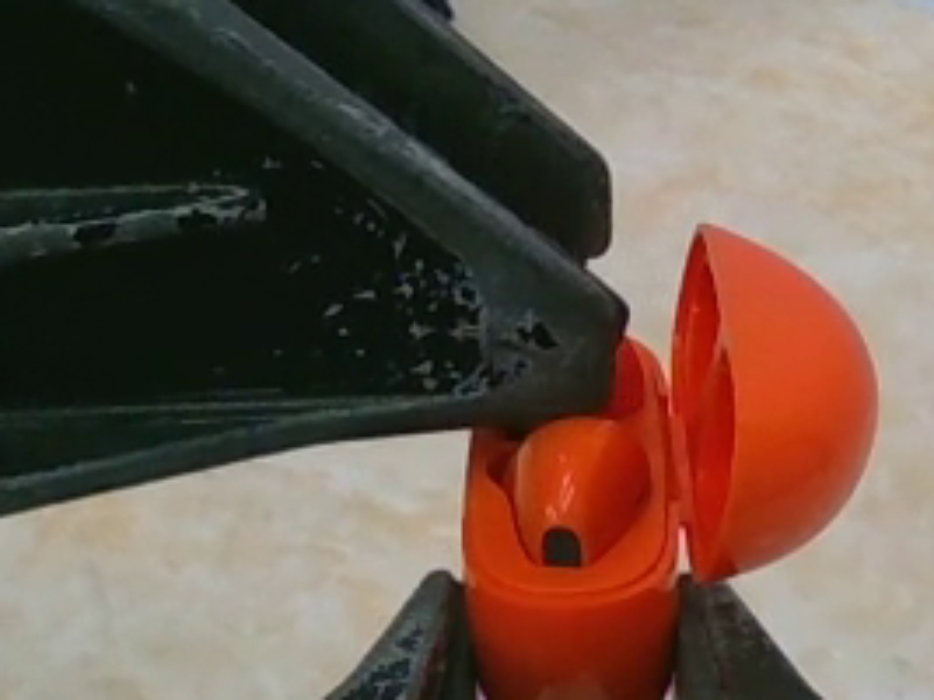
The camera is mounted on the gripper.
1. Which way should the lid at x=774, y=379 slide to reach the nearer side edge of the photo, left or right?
right
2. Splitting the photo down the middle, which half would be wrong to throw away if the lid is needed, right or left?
right
